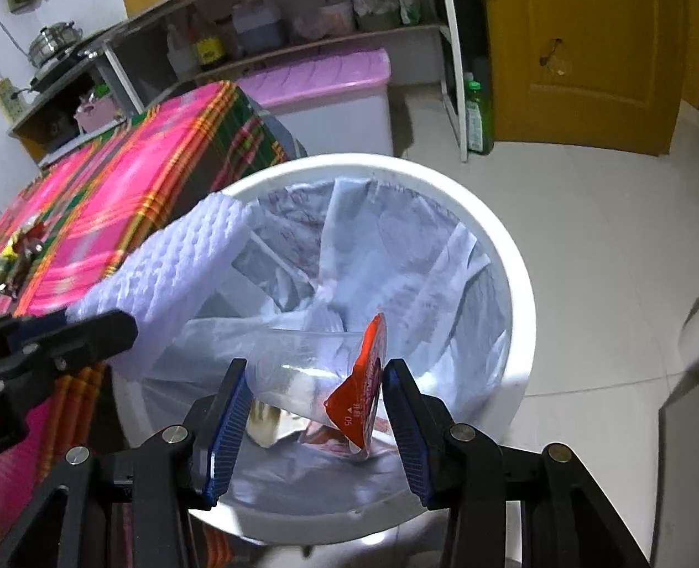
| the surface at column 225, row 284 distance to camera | 254 mm |
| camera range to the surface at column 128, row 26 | 624 mm |
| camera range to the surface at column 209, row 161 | 316 mm |
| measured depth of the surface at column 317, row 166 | 240 mm |
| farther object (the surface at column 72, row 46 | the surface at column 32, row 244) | The surface at column 72, row 46 |
